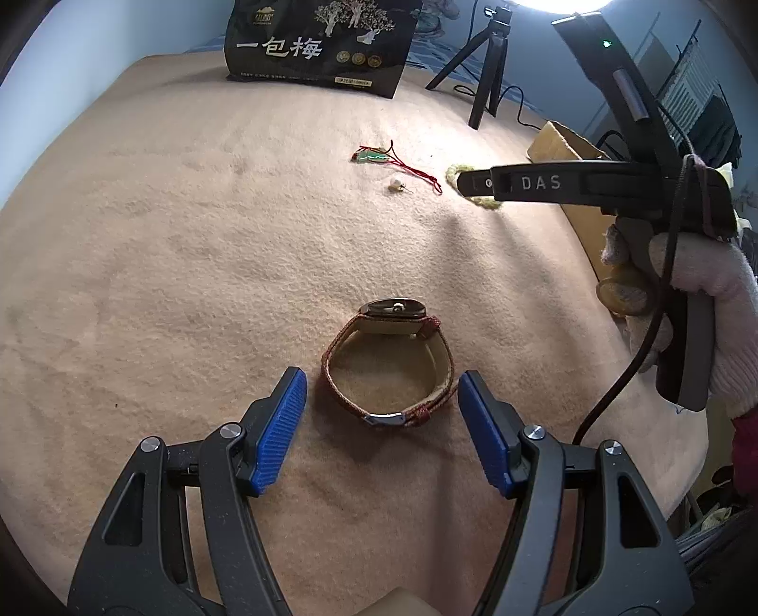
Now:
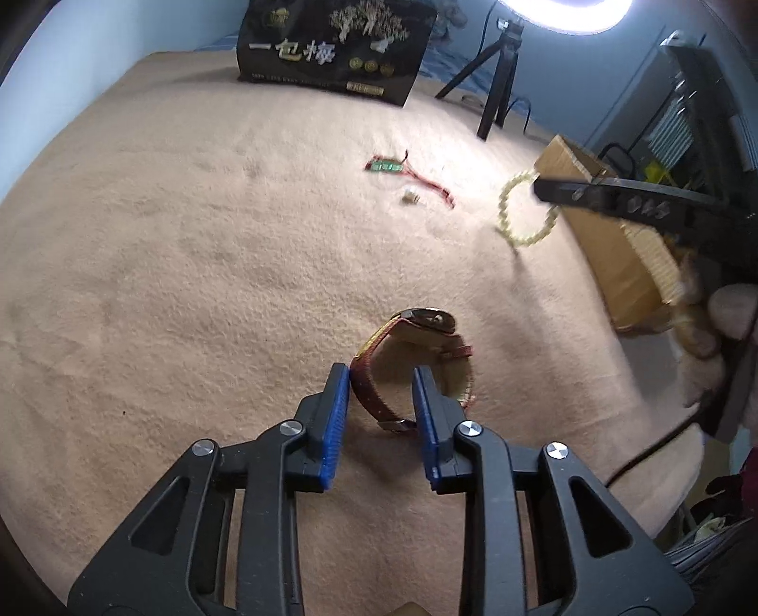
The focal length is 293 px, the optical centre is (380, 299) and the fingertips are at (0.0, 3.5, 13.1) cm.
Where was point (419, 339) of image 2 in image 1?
[390, 329]
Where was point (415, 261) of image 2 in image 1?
[400, 249]
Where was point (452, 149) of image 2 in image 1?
[441, 137]
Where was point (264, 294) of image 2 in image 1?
[248, 287]
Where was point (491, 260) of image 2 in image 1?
[480, 247]
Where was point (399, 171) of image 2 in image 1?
[385, 161]
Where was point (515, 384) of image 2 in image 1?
[504, 372]
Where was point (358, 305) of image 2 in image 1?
[341, 295]
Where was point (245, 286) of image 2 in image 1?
[230, 280]
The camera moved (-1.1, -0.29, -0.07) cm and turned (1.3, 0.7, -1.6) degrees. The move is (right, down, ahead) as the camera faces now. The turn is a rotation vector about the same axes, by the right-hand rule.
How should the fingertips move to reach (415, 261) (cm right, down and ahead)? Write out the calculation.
Match in image 1: (400, 249)
Lens distortion: small
Without the rotation = (400, 249) rotated by (-1.3, -0.7, 1.6) degrees = (398, 256)
Shift in x = 398 - 415 = -17 px
Pixels from centre = 398 - 380 = 18 px
Depth = (focal length * move right - pixels from centre * move ahead) / shift = (293 * (-1.1) - 18 * (-0.07)) / (-17) = (-322.3 - (-1.26)) / (-17) = -321.04 / (-17) = 18.9 cm
Right of the camera = (x - centre x) * depth / focal length = (415 - 380) * 18.9 / 293 = 2.3 cm
Down from the camera = (y - centre y) * depth / focal length = (261 - 299) * 18.9 / 293 = -2.5 cm
Offset = (right, down, depth) - fingertips = (2.3, -2.5, 18.9) - (0.0, 3.5, 13.1) = (2.3, -6.0, 5.8) cm
Between the fingers? no
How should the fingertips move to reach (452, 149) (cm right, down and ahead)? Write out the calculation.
Match in image 1: (441, 137)
Lens distortion: large, but it has little effect on this depth
Without the rotation = (441, 137) rotated by (-1.3, -0.7, 1.6) degrees = (441, 148)
Shift in x = 441 - 452 = -11 px
Pixels from centre = 441 - 380 = 61 px
Depth = (focal length * move right - pixels from centre * move ahead) / shift = (293 * (-1.1) - 61 * (-0.07)) / (-11) = (-322.3 - (-4.27)) / (-11) = -318.03 / (-11) = 28.9 cm
Right of the camera ≈ 8.0 cm
Down from the camera ≈ -16.7 cm
Offset = (right, down, depth) - fingertips = (8.0, -16.7, 28.9) - (0.0, 3.5, 13.1) = (8.0, -20.2, 15.8) cm
Between the fingers? no
